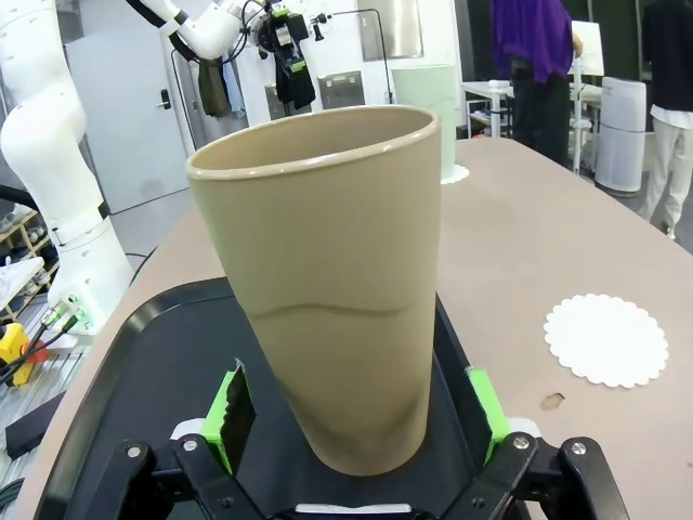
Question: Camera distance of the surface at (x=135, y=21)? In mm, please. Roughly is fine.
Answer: The photo places the surface at (x=135, y=21) at a depth of 2808 mm.

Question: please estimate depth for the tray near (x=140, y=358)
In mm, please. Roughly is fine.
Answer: The depth at the tray near (x=140, y=358) is 275 mm.

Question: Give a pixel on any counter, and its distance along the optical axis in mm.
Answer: (x=520, y=238), 360 mm

